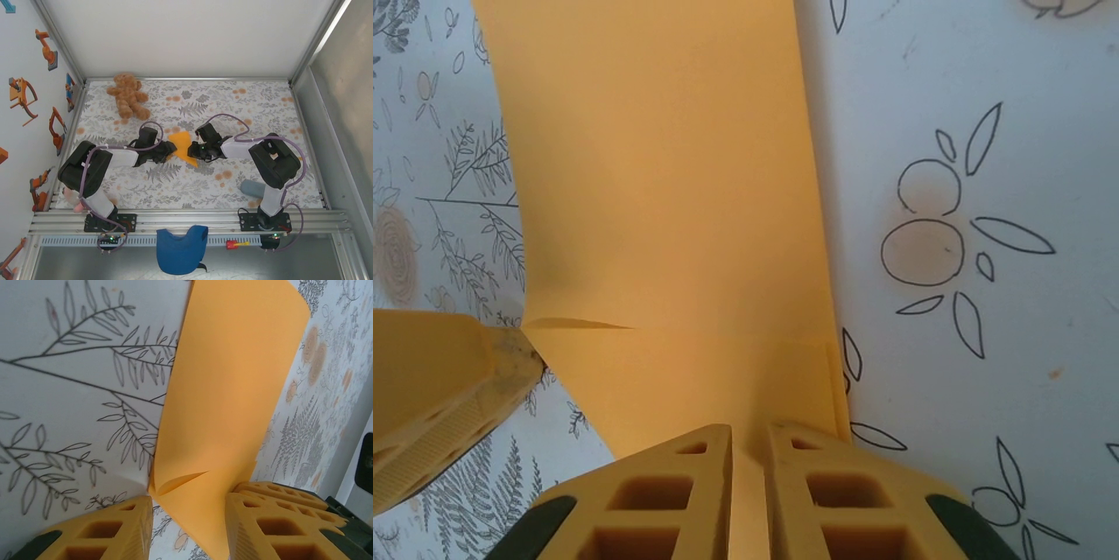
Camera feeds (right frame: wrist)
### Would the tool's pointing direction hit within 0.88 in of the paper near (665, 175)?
No.

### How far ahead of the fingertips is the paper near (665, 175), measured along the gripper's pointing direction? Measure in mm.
The paper near (665, 175): 28 mm.

